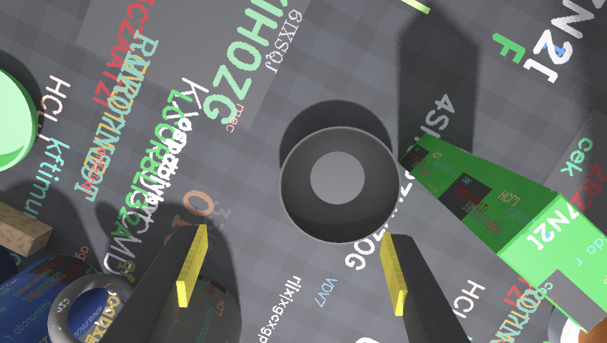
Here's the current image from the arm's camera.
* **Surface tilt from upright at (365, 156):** 51°
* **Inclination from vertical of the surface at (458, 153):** 0°
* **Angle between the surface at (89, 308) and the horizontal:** 90°
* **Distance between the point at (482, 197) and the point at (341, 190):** 140mm
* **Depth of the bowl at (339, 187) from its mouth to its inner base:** 27mm
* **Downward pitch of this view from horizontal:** 78°
